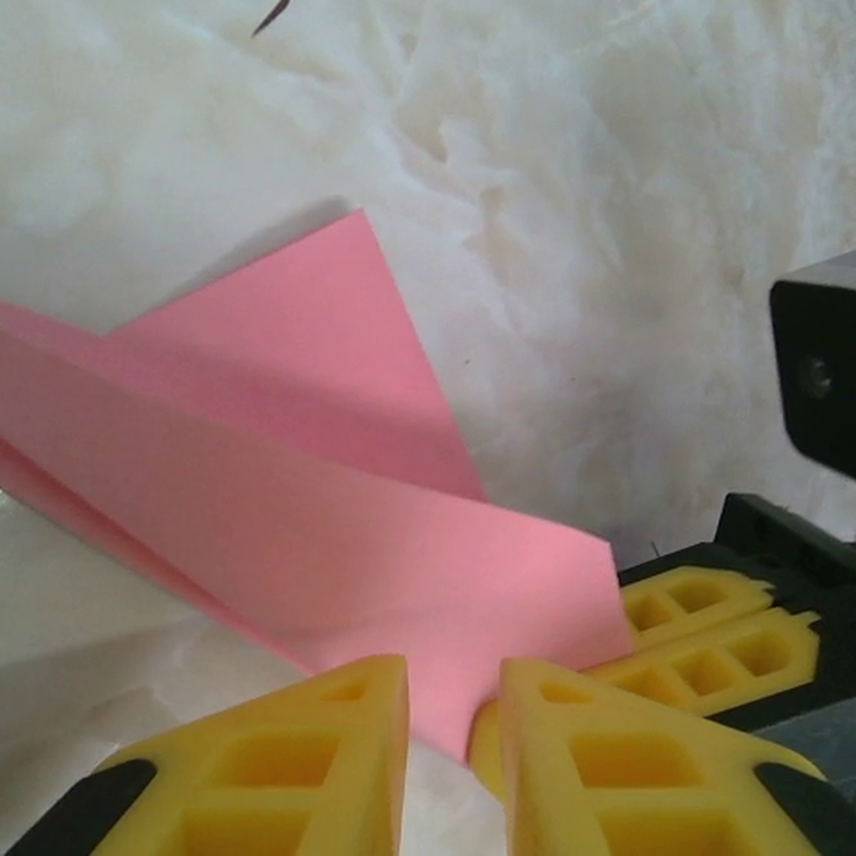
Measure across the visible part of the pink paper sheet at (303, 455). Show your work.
True size ≈ 6.4 cm
Edges: (211, 612), (399, 296)
Apparent size = √((399 − 211)² + (612 − 296)²) = 368 px
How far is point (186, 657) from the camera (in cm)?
10.3
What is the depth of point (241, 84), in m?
0.112
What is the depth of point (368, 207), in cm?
13.0
